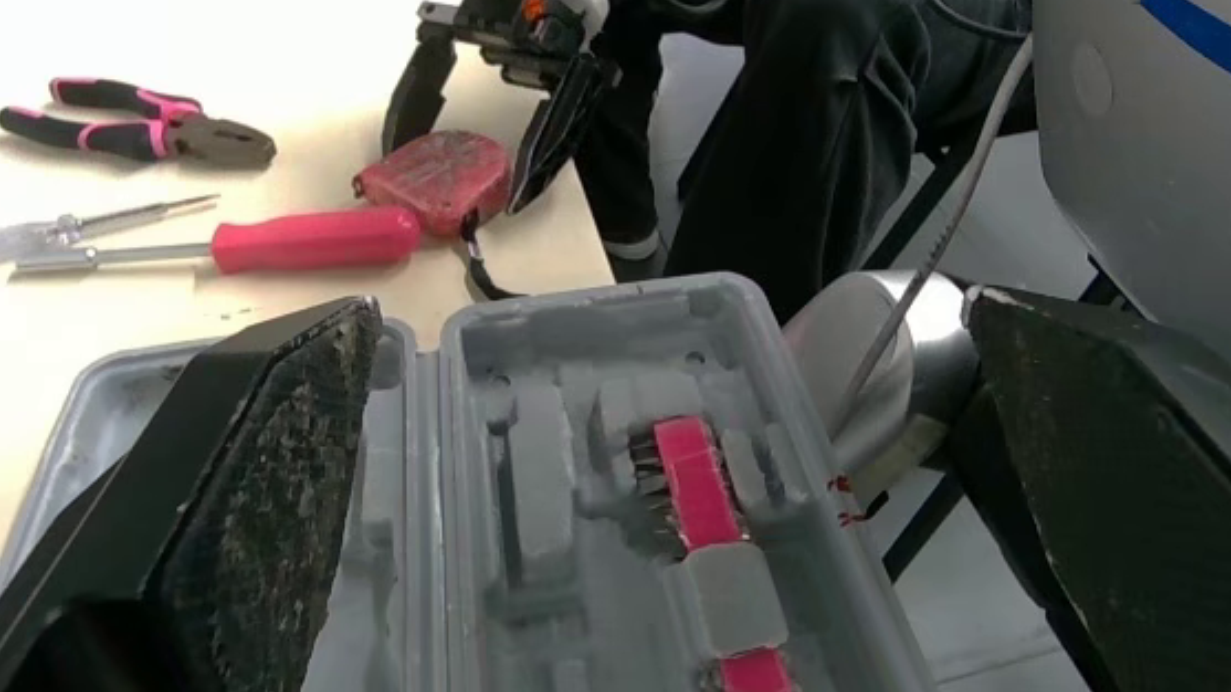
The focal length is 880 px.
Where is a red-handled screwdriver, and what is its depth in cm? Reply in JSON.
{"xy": [359, 235], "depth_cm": 35.4}
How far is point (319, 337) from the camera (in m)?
0.084
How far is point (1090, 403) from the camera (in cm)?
7.9
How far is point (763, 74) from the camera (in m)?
0.763
